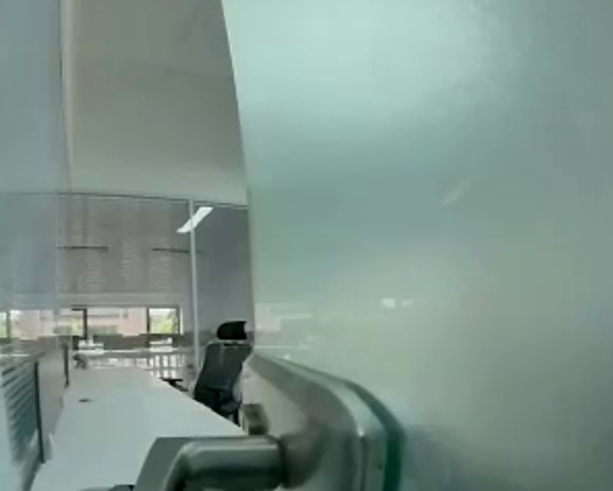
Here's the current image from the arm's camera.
Could you estimate how far point [166, 419] is from the camera (m)?
About 0.90 meters.
What depth would a depth sensor at the camera report for point [212, 148] (m)?
About 3.51 meters.
Quick one: depth of point [218, 262] (m)?
About 3.37 meters.
Give the range difference of point [187, 264] relative to point [117, 303]. I need it in m.
About 0.49 meters.
